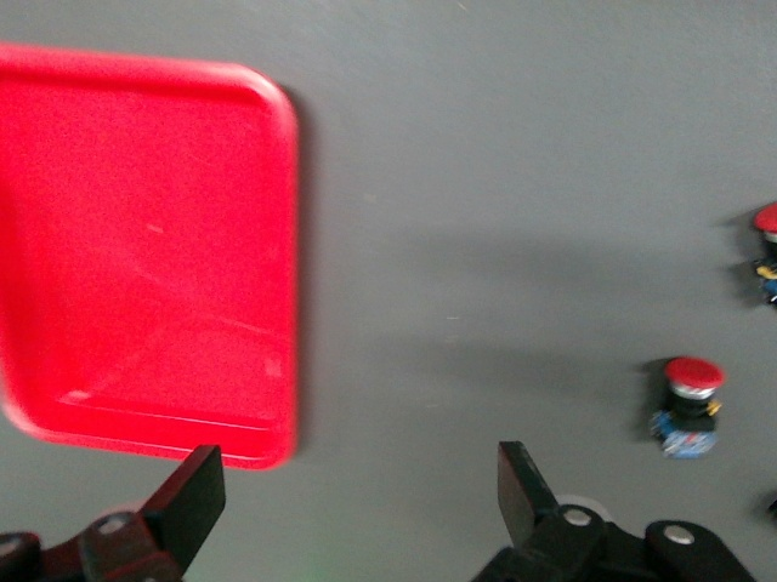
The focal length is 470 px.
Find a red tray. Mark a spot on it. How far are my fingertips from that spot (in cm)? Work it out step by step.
Where the fingertips would meet: pixel (362, 473), depth ≈ 16.4 cm
Red tray: pixel (149, 169), depth ≈ 36.4 cm
Forward = object depth − fingertip depth = 36.4 − 16.4 = 20.0 cm
Right of the fingertips ≈ -17.8 cm
Down from the fingertips ≈ -16.1 cm
Distance = √(forward² + right² + down²) = √(20.0² + (-17.8)² + (-16.1)²) = 31.2 cm
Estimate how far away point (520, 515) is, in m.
0.12
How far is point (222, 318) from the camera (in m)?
0.40
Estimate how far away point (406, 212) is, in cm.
35.8
